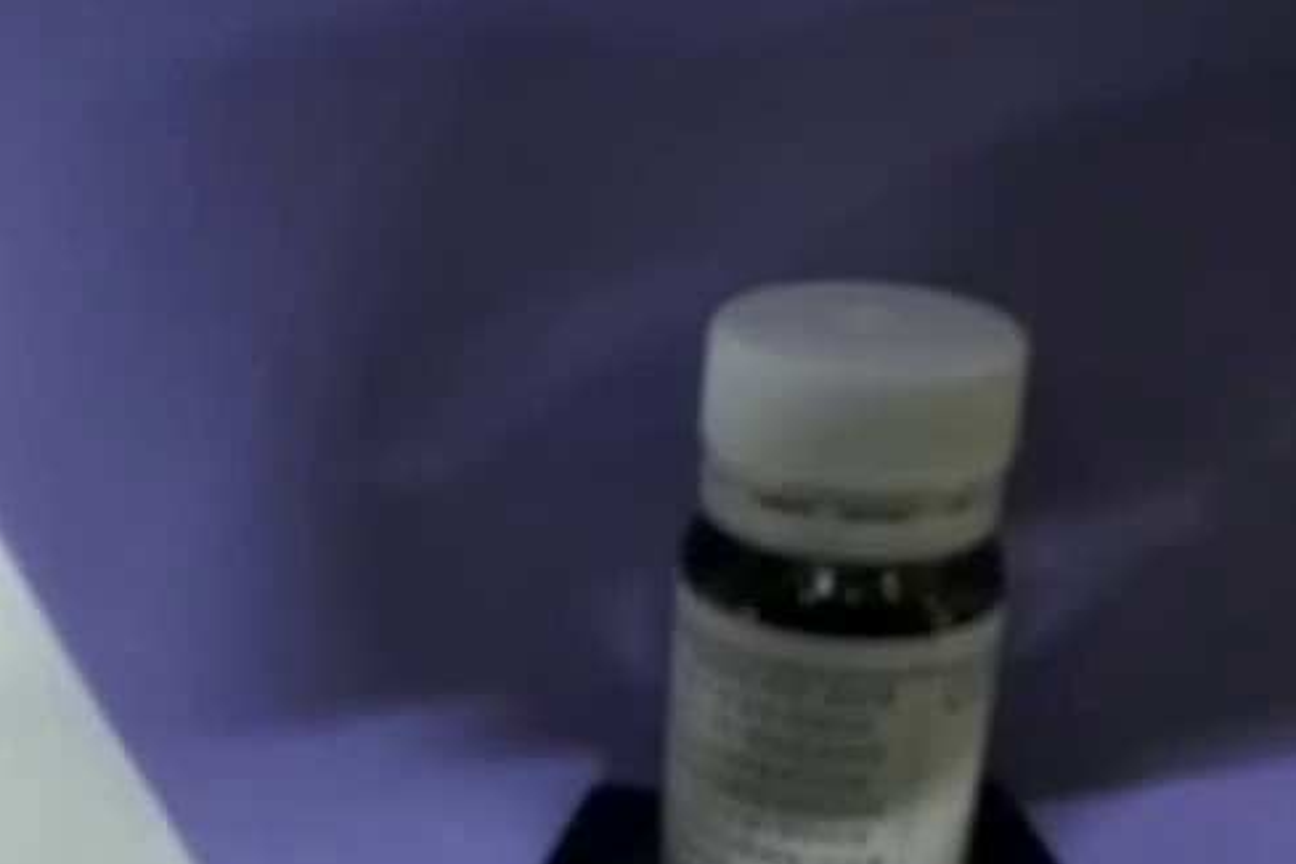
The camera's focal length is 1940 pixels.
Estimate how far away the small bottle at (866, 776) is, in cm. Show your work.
Actual size: about 2.4 cm
Edge pixels: (662, 757), (979, 788)
Size in the image = sqrt((979 - 662)^2 + (788 - 757)^2) = 319 px
Distance from the camera = focal length * actual size / size in the image = 1940 * 2.4 / 319 = 14.6 cm
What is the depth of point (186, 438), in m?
0.153
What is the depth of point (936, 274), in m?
0.144
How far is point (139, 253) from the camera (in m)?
0.145
